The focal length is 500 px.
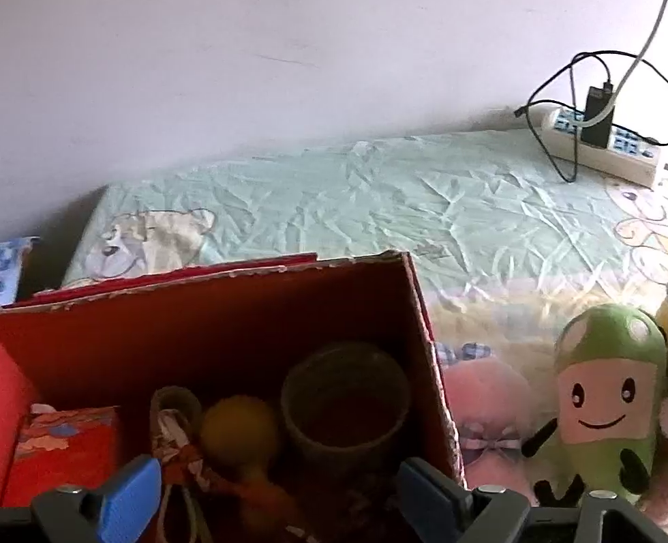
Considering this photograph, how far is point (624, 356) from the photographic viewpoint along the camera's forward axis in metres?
0.262

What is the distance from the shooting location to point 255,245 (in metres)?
0.530

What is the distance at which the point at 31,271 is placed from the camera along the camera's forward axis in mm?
678

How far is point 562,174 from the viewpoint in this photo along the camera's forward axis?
559 mm

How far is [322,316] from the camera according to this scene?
32.5 centimetres

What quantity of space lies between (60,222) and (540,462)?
2.365ft

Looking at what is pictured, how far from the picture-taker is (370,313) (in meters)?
0.326

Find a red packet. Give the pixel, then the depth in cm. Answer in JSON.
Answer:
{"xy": [65, 449], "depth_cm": 30.4}

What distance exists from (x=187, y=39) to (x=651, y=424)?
609 mm

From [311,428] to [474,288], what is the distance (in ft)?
0.690

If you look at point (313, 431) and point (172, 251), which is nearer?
point (313, 431)

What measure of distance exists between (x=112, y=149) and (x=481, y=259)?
1.643ft

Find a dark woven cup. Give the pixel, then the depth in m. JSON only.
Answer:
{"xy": [344, 401], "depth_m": 0.350}

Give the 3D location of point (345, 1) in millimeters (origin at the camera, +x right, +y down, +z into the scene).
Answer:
(21, -328, 555)

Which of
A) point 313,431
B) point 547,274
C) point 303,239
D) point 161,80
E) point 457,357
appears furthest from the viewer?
point 161,80

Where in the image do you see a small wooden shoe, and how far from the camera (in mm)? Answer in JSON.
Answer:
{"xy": [174, 415], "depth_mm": 313}

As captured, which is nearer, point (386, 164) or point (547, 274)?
point (547, 274)

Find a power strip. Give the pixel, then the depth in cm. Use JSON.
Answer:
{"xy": [629, 161], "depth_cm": 55.8}

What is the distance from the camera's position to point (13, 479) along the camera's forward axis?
286mm

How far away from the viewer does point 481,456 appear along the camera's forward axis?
280 millimetres

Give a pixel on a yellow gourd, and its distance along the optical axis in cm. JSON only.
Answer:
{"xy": [242, 428], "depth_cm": 30.3}

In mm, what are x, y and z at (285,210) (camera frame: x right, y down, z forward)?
(-54, -70, 573)
